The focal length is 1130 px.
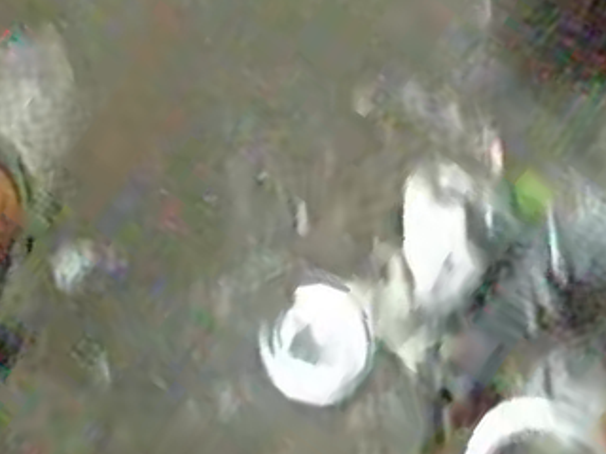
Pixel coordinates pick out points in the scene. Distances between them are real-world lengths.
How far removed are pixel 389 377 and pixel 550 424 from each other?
0.180m

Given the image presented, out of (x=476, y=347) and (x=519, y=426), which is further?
(x=476, y=347)

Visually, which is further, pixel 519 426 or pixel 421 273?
pixel 421 273

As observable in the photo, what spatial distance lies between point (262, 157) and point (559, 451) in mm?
383

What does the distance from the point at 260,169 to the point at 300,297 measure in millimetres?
124

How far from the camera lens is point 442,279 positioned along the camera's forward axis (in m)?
0.936

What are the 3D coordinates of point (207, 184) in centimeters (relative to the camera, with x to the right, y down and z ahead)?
(-8.5, -3.8, 99.3)

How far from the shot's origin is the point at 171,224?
3.212 feet

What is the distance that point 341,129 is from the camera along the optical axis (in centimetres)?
102.0

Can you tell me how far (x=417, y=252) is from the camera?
0.951m

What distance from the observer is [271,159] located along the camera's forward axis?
39.59 inches

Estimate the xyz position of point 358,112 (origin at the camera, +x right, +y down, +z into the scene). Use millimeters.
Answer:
(51, -105, 1031)

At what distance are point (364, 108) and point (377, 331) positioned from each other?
8.71 inches

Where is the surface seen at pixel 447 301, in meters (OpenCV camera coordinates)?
(0.118, 0.061, 0.928)

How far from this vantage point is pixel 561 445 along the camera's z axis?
765 mm

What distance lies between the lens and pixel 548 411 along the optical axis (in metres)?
0.770

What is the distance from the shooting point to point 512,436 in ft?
2.511

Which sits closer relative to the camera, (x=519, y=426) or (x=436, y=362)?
(x=519, y=426)

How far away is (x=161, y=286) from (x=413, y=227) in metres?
0.221

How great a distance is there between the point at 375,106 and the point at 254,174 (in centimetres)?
13.0

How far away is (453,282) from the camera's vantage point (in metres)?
0.931
